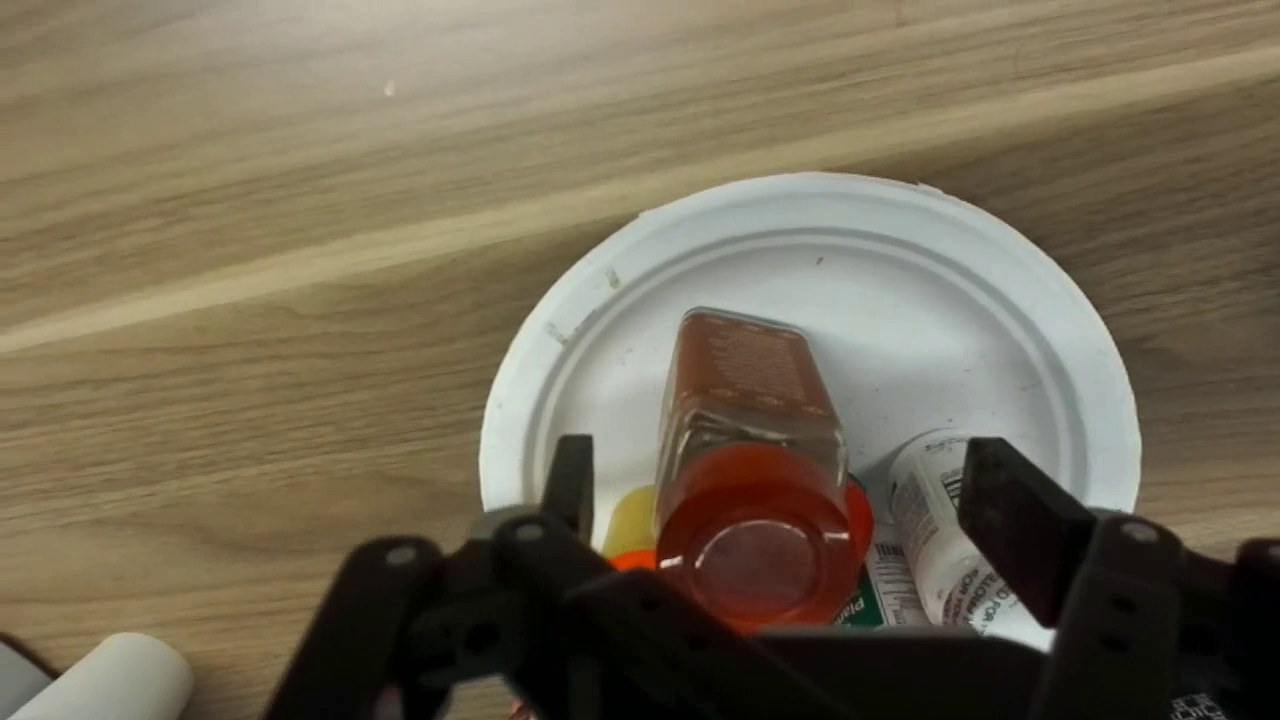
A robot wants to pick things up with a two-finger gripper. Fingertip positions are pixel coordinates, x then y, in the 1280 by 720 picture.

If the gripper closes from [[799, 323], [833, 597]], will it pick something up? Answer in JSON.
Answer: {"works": true}

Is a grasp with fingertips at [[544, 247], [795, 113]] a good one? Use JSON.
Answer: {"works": false, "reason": "slips"}

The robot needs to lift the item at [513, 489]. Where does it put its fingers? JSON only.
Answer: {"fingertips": [[595, 530], [931, 419]]}

